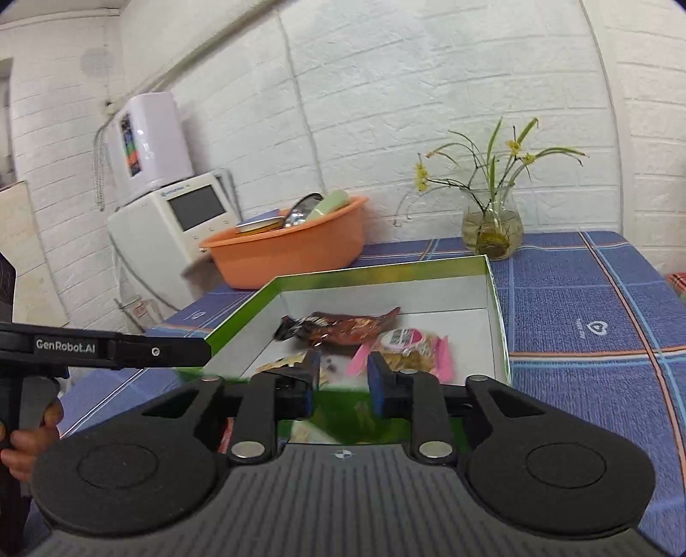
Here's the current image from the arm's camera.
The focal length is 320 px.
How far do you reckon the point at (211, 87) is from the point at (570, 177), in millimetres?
934 mm
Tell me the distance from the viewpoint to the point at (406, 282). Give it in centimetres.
37.6 cm
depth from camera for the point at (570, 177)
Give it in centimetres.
48.0 cm
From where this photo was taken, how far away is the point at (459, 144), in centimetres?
56.1 cm
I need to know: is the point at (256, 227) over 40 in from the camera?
No
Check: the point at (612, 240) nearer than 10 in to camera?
No
